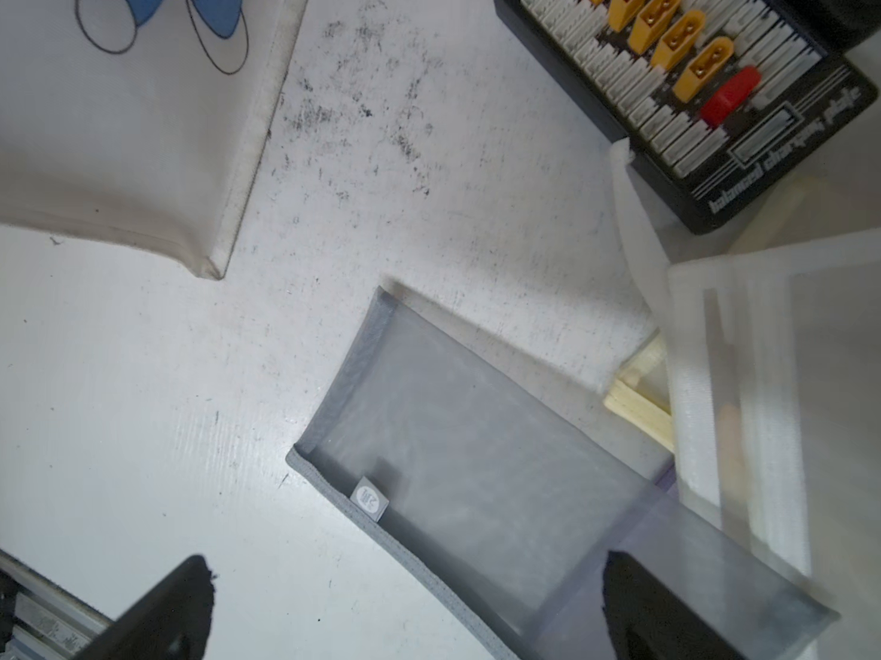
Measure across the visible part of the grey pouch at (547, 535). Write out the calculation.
True size ~ 12.2 cm
Edge pixels: (475, 636), (607, 453)
Apparent size = sqrt((607 - 475)**2 + (636 - 453)**2) = 226 px
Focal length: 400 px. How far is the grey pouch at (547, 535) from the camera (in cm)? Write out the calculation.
Distance from the camera = focal length * true size / apparent size = 400 * 12.2 / 226 = 21.6 cm
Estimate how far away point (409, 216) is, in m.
0.222
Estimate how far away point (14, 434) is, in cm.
33.4
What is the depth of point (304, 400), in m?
0.250
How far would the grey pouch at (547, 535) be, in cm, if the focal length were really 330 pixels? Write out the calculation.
Distance from the camera = focal length * true size / apparent size = 330 * 12.2 / 226 = 17.8 cm
